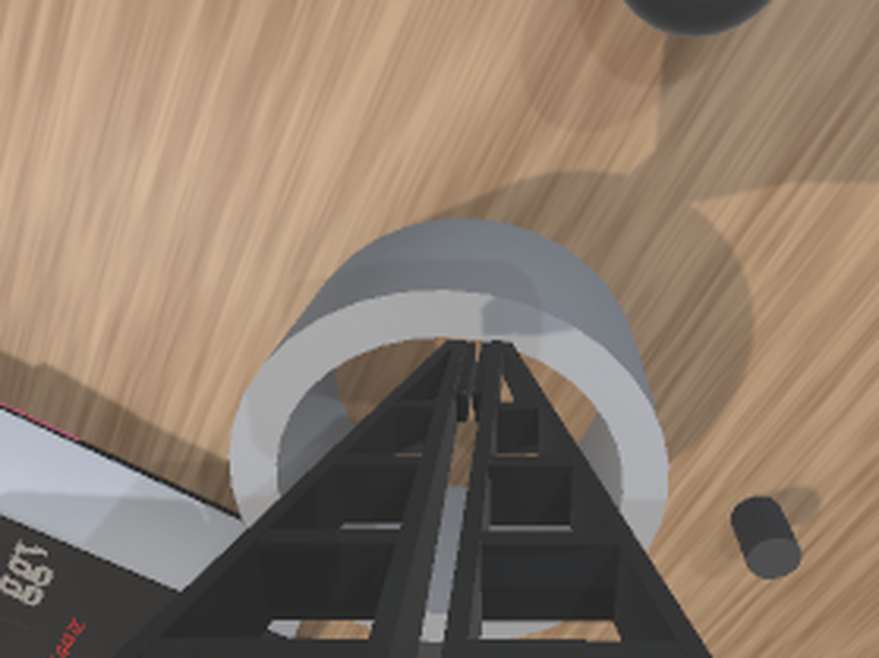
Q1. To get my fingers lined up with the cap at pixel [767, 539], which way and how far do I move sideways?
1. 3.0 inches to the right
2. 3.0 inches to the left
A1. 1.

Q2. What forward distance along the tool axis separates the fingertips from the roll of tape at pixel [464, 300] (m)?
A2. 0.009 meters

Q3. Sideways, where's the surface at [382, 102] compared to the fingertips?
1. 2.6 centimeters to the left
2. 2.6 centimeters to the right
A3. 1.

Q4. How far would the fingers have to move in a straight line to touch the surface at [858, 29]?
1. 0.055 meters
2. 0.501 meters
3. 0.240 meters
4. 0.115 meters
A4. 4.

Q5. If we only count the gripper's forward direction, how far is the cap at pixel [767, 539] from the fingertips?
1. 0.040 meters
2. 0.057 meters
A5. 1.

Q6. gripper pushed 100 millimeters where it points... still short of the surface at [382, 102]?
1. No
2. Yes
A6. 1.

